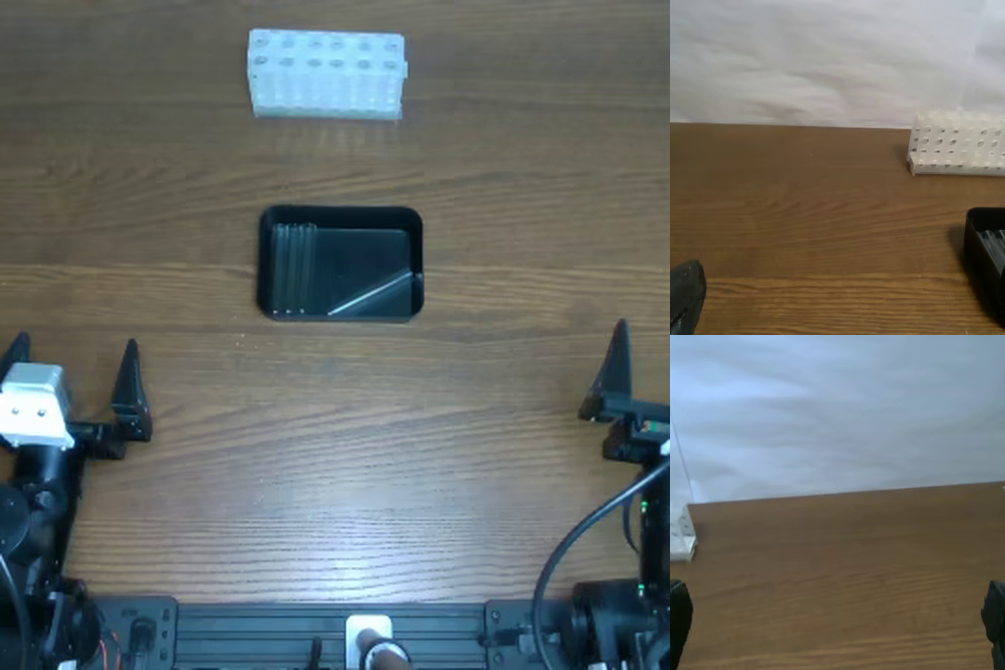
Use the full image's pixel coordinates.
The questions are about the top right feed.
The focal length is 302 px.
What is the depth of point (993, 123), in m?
0.464
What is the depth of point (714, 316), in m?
0.260
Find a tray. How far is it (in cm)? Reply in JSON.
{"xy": [995, 232], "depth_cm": 35.9}
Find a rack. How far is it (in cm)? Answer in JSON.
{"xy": [968, 144], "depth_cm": 46.9}
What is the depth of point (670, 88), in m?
0.581
